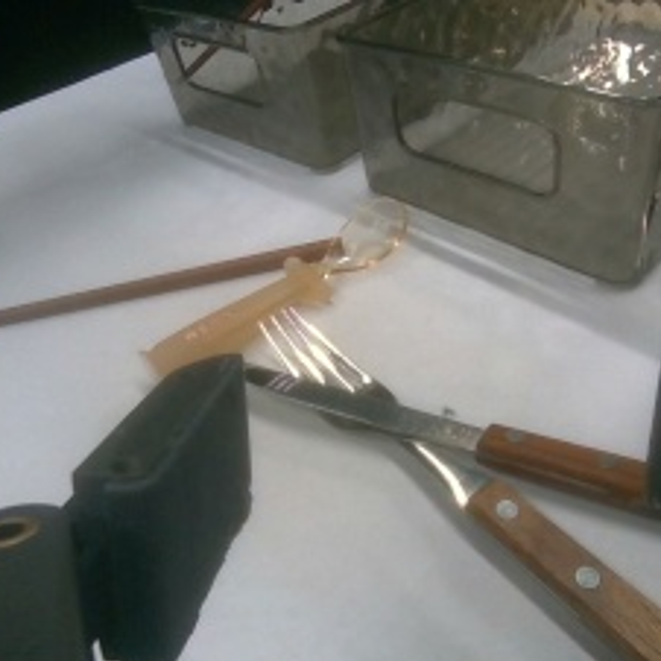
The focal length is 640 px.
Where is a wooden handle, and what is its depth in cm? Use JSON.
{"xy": [647, 636], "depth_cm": 14.6}
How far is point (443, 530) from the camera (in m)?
0.19
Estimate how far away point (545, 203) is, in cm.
24.6
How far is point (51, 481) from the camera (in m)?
0.22
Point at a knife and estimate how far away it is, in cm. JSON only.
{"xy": [574, 469], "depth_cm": 18.3}
